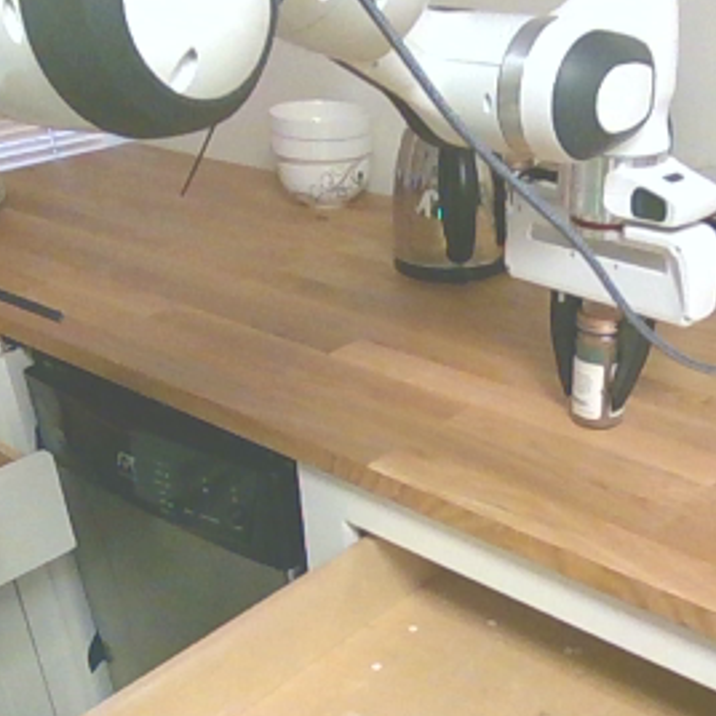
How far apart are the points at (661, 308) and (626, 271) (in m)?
0.04
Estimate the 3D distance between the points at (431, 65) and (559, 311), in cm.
24.9
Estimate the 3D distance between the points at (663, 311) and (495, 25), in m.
0.25
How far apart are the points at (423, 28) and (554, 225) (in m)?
0.21
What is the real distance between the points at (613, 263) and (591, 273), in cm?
2.4
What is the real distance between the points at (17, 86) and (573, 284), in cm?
54.6
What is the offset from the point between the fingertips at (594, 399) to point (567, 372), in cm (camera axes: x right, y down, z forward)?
-2.4, -2.4, 0.3
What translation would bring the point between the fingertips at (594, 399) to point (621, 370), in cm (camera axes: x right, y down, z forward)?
1.6, -2.0, -4.7
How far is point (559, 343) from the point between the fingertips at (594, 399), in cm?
5.9
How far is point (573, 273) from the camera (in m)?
0.88
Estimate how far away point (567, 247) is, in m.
0.87
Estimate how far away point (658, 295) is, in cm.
82.3
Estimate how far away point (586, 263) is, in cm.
86.2
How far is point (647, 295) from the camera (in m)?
0.83
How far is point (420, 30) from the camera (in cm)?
72.1
